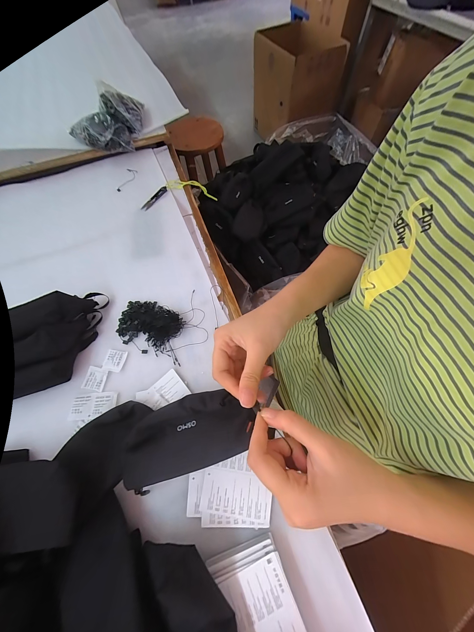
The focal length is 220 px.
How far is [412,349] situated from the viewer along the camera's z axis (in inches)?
8.11

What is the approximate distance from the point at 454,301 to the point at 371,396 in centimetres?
14.7

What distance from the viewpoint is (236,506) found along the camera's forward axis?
12.08 inches

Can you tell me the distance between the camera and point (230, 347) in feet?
0.773

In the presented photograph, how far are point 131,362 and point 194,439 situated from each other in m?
0.202

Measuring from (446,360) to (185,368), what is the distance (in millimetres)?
346

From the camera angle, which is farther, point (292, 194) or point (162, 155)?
point (292, 194)

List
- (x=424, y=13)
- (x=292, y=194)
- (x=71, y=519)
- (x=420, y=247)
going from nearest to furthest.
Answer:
(x=420, y=247)
(x=71, y=519)
(x=292, y=194)
(x=424, y=13)

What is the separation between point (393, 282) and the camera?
0.668ft

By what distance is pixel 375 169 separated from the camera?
23.7 centimetres

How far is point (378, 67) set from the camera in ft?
5.281

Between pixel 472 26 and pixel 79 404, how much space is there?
2.082 m

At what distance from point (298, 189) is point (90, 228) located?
2.271 ft

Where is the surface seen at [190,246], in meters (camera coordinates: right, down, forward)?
(-0.108, -0.160, 0.515)

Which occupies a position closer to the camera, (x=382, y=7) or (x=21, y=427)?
(x=21, y=427)

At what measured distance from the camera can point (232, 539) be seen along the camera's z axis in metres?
0.294

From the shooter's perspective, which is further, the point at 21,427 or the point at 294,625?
the point at 21,427

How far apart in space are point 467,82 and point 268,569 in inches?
18.85

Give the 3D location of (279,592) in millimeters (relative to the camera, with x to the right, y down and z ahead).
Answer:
(49, 318, 256)

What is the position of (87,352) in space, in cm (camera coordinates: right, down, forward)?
(-28.4, 6.9, 42.2)

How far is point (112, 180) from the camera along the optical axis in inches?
24.32

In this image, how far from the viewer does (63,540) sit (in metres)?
0.252

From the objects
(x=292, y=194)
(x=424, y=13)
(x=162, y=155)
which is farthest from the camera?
(x=424, y=13)
